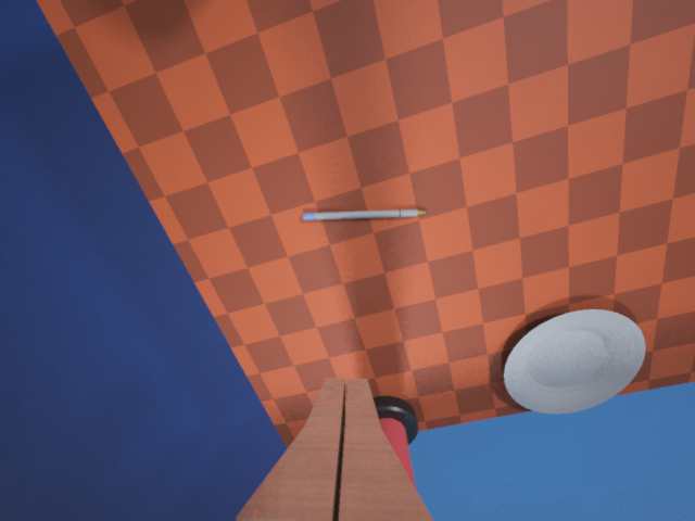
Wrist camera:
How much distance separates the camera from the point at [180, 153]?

Looks like 0.276 meters.

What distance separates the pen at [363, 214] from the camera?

Looks like 0.288 meters.

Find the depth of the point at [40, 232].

About 1.130 meters from the camera.

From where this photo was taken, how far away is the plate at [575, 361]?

It's 0.357 meters away.

